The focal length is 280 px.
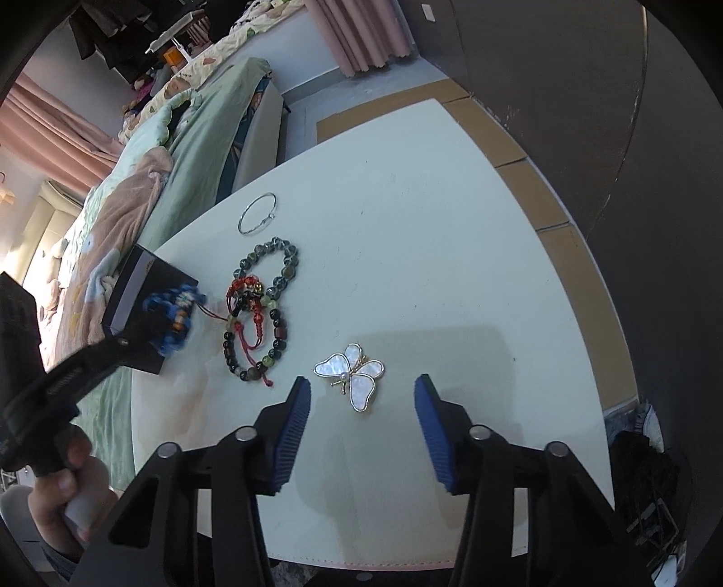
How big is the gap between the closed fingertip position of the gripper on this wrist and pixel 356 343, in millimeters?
42

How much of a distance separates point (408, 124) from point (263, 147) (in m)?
0.851

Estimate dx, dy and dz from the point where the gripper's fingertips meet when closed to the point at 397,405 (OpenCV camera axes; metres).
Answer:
(0.019, 0.016, 0.016)

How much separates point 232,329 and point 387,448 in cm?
15.4

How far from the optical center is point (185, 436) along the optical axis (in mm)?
199

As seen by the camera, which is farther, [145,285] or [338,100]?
[338,100]

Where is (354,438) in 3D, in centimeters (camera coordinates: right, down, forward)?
(-0.4, 7.4, 14.8)

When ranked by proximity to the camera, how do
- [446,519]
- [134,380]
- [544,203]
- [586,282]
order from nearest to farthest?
[446,519] < [134,380] < [586,282] < [544,203]

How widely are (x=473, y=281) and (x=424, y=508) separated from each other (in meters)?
0.130

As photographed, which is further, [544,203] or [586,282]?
[544,203]

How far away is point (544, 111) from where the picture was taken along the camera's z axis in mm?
439

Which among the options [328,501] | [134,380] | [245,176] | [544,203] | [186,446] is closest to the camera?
[328,501]

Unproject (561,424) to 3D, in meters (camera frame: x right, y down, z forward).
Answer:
(0.100, 0.058, 0.104)

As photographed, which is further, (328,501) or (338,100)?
(338,100)

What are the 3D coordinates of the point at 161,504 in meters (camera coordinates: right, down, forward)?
(-0.047, 0.046, 0.040)

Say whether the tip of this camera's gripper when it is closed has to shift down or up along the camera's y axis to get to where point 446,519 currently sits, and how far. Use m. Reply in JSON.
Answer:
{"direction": "down", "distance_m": 0.075}

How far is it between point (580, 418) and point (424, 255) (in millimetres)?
133

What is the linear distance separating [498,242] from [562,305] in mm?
54

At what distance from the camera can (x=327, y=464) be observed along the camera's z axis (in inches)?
5.84

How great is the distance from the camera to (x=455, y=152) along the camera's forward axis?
0.606ft

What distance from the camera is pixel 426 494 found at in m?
0.121

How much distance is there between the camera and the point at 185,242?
0.306 meters

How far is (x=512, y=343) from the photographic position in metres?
0.130

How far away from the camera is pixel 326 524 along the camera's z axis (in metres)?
0.133

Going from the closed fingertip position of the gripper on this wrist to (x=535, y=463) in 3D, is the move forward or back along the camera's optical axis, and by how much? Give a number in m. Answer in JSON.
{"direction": "back", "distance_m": 0.070}

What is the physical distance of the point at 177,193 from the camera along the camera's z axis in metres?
0.441

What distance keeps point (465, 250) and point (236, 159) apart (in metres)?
0.793
